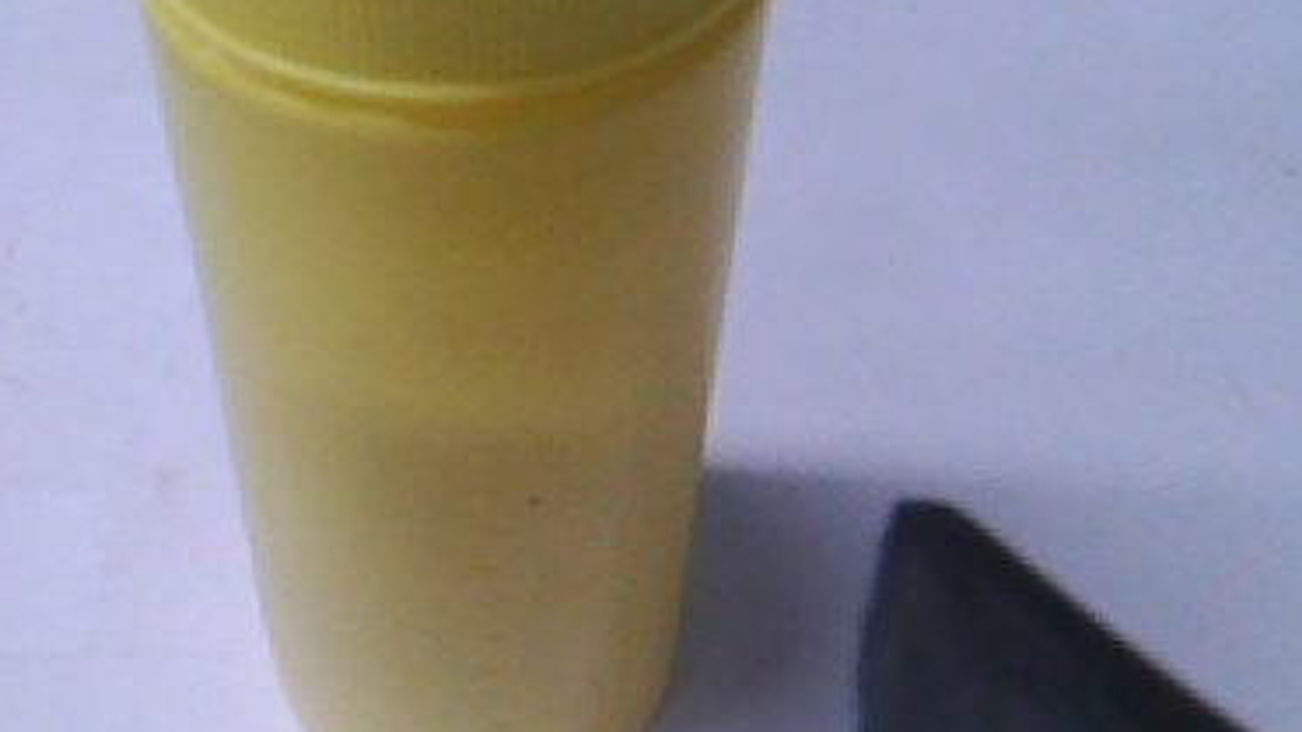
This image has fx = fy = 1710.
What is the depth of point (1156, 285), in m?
0.302
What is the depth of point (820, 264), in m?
0.309
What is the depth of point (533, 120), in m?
0.139
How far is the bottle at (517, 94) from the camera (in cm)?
15.4
